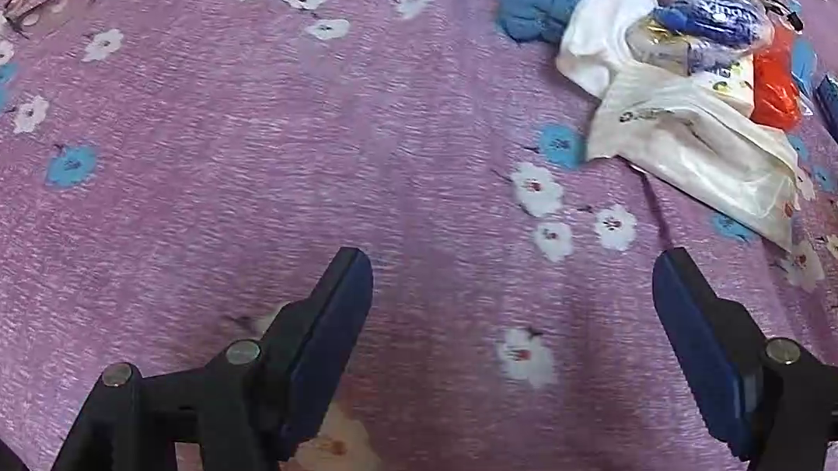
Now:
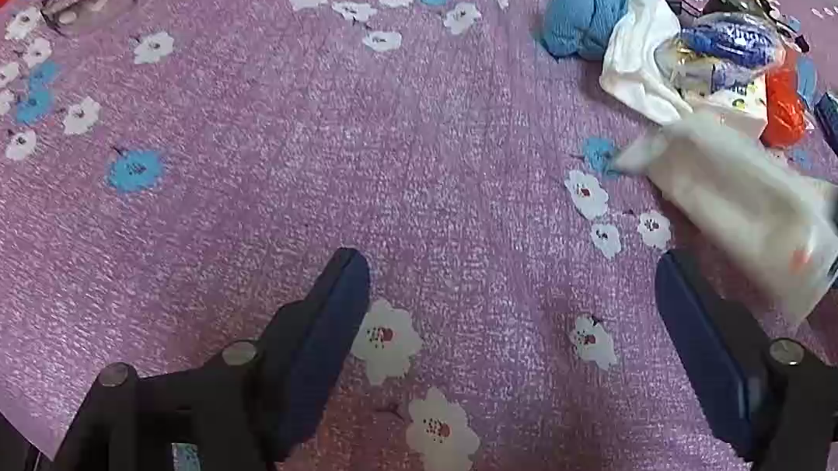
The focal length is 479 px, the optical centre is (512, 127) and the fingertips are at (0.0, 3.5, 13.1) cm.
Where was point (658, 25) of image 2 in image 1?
[630, 2]
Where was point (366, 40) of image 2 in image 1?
[311, 28]
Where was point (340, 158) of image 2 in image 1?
[264, 152]
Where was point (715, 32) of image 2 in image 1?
[691, 8]
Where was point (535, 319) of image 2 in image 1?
[452, 331]
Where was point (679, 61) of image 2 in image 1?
[652, 40]
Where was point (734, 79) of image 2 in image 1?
[715, 60]
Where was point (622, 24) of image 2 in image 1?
[585, 1]
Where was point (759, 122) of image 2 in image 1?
[744, 107]
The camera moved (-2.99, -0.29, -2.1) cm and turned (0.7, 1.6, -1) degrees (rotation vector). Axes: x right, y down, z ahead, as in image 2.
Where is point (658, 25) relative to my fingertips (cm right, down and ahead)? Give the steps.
In image 1: (630, 2)
Lens distortion: too large to triangulate
Depth ≈ 27.3 cm
Right of the camera ≈ 8.8 cm
Down from the camera ≈ -6.1 cm
From the fingertips = (right, down, depth) - fingertips = (8.8, -6.1, 27.3) - (0.0, 3.5, 13.1) = (8.8, -9.6, 14.2) cm
If I closed now, would that point be between the fingertips? no
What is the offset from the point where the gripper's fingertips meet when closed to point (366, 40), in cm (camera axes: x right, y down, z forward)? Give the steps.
In image 1: (311, 28)
Lens distortion: too large to triangulate
Depth ≈ 23.9 cm
Right of the camera ≈ -7.6 cm
Down from the camera ≈ -4.6 cm
From the fingertips = (right, down, depth) - fingertips = (-7.6, -4.6, 23.9) - (0.0, 3.5, 13.1) = (-7.6, -8.1, 10.8) cm
If I closed now, would that point be between the fingertips? no
